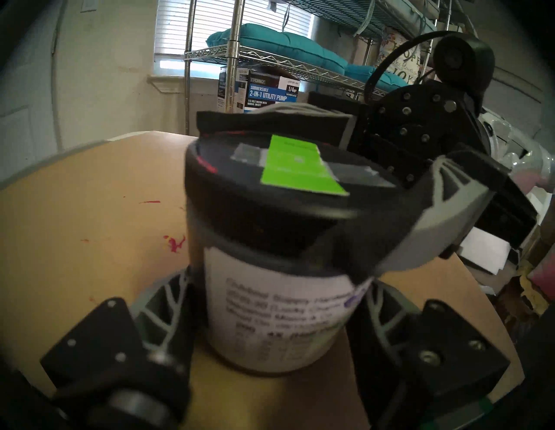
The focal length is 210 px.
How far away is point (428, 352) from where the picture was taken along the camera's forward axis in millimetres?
47

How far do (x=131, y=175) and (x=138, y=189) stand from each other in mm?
37

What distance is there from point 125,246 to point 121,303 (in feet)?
0.232

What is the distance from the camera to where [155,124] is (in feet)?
2.847

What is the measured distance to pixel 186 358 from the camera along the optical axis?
2.89 inches

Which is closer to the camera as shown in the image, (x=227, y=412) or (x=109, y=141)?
(x=227, y=412)

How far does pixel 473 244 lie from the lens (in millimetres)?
1459

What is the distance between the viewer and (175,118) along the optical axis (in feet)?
2.975

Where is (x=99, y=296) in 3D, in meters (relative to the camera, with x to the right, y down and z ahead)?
(-0.089, 0.042, 0.091)

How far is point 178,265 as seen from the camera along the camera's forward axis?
121mm

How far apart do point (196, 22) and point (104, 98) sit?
51.7 centimetres

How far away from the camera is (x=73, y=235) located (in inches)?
4.74

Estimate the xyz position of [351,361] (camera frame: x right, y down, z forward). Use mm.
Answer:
(35, 69, 90)

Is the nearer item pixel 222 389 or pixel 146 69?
pixel 222 389

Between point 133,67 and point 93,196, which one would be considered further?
point 133,67

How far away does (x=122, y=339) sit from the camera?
5.4 cm

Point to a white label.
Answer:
[270,300]

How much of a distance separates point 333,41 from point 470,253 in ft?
6.249
